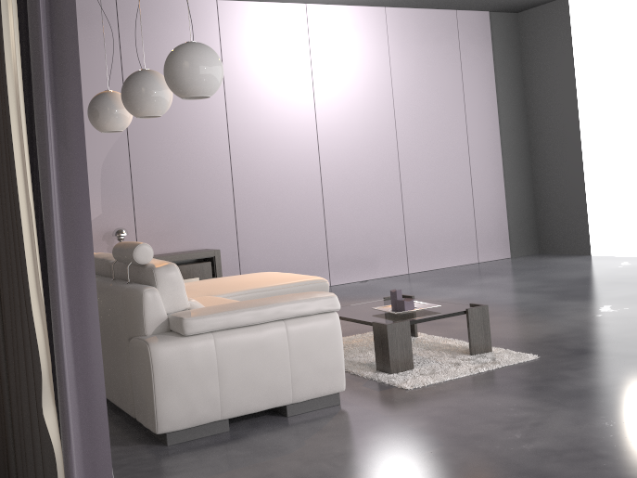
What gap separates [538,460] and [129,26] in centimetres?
607

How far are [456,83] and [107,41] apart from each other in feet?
13.3

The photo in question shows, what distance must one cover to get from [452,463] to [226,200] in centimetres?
547

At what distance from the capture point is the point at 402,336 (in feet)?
14.7

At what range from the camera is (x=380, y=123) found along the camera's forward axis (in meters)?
9.01

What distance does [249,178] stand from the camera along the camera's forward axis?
829cm

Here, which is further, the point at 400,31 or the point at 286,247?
the point at 400,31

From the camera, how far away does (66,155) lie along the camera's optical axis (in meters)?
1.87

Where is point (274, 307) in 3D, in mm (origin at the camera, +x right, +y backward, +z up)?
(-197, -3791, -310)

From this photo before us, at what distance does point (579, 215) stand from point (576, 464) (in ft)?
22.9

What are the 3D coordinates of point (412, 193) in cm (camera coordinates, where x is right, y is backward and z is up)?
(106, -921, 51)

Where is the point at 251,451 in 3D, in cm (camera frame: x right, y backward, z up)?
(-27, -341, -86)

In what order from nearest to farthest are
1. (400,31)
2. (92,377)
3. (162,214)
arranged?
(92,377) → (162,214) → (400,31)

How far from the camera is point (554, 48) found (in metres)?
9.47

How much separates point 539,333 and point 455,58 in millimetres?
5078

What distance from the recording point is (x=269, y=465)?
3220mm

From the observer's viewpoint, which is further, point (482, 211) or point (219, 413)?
point (482, 211)

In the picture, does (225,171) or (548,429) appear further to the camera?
(225,171)

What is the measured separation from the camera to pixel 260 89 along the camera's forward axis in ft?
27.3

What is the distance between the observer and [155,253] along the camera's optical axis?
7866 mm

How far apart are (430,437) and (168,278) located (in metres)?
1.38

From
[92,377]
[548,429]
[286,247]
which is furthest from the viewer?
[286,247]

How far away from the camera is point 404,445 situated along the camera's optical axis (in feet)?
10.8
